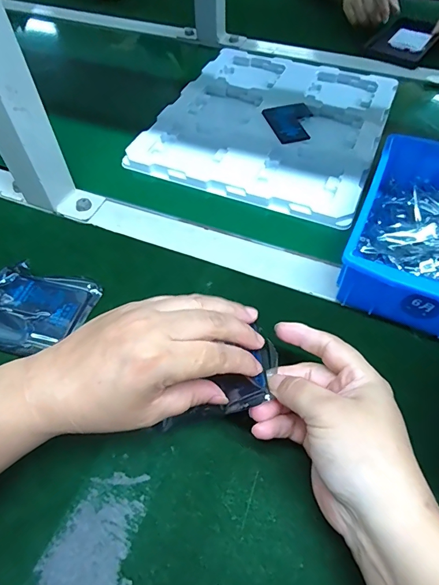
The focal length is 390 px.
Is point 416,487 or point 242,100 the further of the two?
point 242,100

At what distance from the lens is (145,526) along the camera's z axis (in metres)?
0.250

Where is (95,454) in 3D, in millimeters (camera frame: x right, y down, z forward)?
(-89, 116, 277)

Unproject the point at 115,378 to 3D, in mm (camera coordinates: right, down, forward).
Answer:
(-55, 45, 204)

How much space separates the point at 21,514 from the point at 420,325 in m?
0.328

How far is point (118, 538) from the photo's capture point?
246 millimetres

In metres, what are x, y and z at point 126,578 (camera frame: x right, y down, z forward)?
(-0.056, 0.173, 0.234)

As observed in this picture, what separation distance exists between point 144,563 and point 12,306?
23.4 centimetres

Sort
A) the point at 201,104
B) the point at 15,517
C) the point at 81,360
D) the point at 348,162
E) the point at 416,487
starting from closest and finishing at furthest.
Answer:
the point at 416,487 → the point at 81,360 → the point at 15,517 → the point at 348,162 → the point at 201,104

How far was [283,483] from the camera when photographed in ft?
0.860

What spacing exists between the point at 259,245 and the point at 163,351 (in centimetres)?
21.9

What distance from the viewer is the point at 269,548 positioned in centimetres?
24.2

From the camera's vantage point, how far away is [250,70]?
0.611 m

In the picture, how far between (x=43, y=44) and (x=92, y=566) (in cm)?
99.1

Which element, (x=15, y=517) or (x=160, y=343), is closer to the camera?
(x=160, y=343)

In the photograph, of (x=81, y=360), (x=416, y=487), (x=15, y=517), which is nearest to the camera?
(x=416, y=487)

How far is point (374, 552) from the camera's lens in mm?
188

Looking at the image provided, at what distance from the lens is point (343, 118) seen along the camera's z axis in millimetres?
519

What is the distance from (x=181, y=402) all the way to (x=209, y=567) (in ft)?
0.338

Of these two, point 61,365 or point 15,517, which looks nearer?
point 61,365

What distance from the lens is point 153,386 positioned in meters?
0.210

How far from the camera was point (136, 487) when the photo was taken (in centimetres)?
26.3

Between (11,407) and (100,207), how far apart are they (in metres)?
0.271
